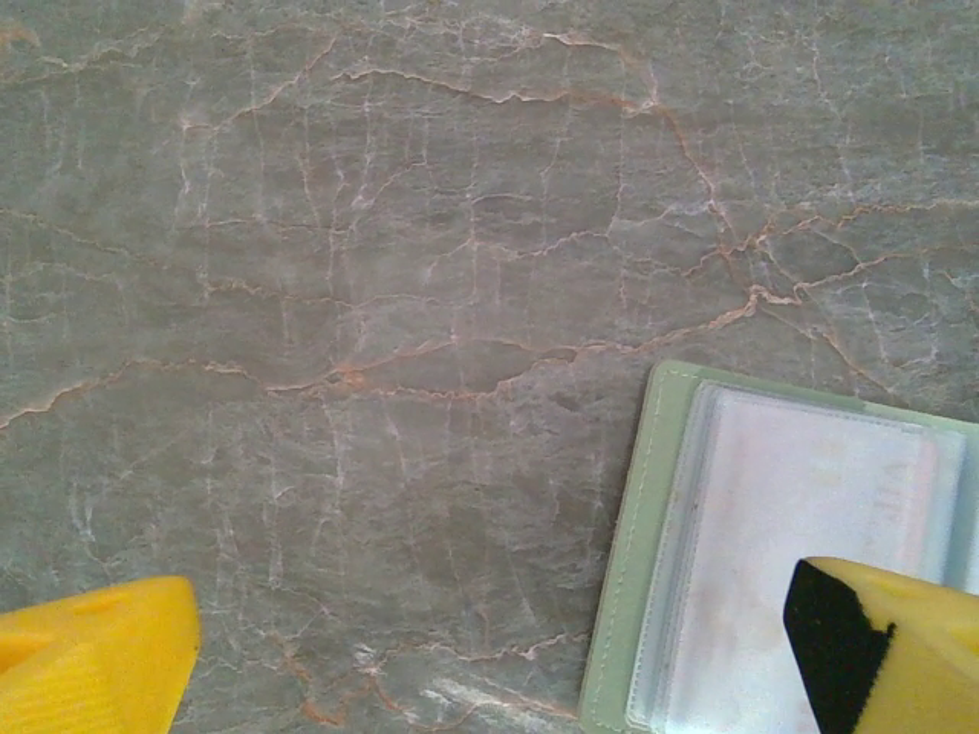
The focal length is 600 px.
The straight-line distance between the gripper tips and the sage-green card holder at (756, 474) is 0.096 m.
